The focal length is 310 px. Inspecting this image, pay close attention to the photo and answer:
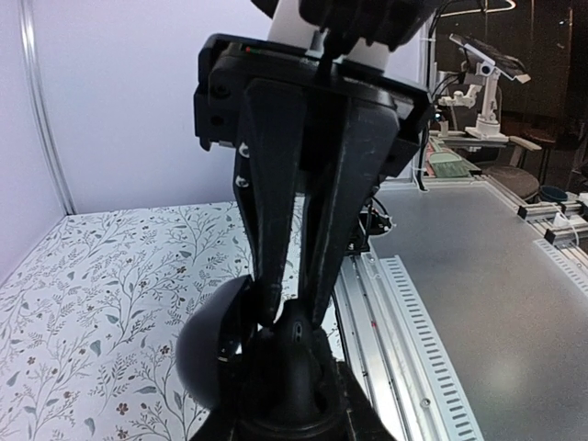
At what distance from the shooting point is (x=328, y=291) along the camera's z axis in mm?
94

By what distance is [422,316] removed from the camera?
0.410 metres

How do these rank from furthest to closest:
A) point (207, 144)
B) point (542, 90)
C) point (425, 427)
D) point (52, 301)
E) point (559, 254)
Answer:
point (542, 90) → point (559, 254) → point (52, 301) → point (425, 427) → point (207, 144)

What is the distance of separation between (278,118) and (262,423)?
0.283 feet

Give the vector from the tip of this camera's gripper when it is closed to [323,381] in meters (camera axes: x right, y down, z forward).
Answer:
(0.009, -0.007, -0.016)

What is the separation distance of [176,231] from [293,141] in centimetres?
61.4

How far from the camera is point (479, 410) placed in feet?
0.881

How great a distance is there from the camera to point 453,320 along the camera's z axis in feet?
1.299

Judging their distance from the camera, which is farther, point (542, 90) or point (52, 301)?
point (542, 90)

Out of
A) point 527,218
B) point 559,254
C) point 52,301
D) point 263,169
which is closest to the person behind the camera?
point 263,169

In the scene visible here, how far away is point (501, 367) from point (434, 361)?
0.097 meters

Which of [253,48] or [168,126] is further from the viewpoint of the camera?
[168,126]

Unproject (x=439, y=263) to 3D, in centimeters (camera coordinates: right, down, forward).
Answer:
(26.4, 8.3, 51.2)

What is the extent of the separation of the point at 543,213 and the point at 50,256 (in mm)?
1200

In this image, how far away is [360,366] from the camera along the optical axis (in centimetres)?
35.2

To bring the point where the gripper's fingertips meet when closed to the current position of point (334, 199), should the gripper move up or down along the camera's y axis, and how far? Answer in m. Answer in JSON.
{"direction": "up", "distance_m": 0.057}

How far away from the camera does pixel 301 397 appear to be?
65mm

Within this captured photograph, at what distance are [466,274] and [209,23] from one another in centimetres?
74.6

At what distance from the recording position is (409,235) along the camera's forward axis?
23.37 inches

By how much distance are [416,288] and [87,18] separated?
94.9cm

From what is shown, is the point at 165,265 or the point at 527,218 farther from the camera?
the point at 527,218

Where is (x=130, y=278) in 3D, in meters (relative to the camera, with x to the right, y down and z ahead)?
(-0.292, 0.114, 0.513)

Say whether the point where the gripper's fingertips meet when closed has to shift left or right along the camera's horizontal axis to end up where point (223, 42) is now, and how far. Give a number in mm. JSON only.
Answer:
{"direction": "left", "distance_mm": 27}

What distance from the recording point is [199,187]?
0.808 m

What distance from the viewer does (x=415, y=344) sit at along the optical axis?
1.209 ft

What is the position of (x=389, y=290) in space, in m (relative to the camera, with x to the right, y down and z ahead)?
(0.152, 0.116, 0.463)

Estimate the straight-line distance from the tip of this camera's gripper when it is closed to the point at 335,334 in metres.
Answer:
0.330
